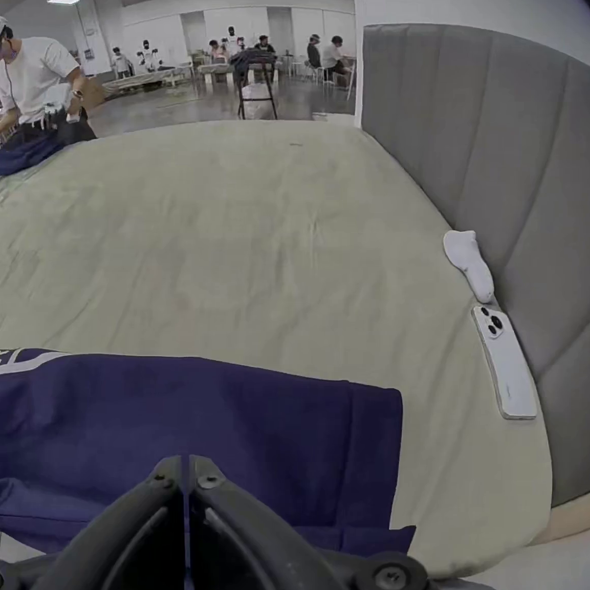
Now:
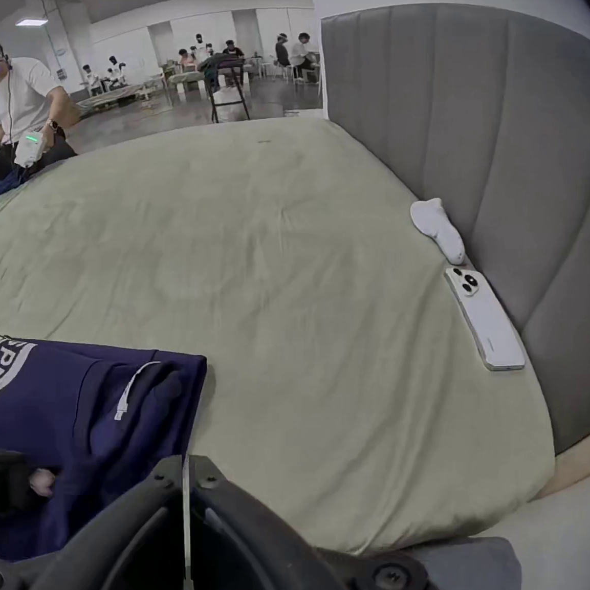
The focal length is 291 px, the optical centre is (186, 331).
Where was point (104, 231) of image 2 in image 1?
[124, 223]
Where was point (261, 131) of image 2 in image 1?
[292, 133]
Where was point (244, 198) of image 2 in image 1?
[275, 204]
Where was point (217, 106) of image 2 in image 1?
[245, 101]
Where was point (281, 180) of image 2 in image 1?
[313, 189]
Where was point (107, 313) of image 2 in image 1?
[123, 315]
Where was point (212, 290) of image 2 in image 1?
[237, 302]
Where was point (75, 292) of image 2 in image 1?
[90, 288]
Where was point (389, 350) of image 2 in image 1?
[413, 387]
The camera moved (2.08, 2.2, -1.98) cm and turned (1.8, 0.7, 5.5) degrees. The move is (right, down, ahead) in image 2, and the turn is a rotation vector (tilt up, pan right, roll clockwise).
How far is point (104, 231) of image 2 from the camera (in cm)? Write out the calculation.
In image 1: (124, 223)
Lens distortion: too large to triangulate
Depth by eye ≈ 49.3 cm
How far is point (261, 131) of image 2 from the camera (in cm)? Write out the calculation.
In image 1: (292, 133)
Lens distortion: too large to triangulate
Depth by eye ≈ 72.4 cm
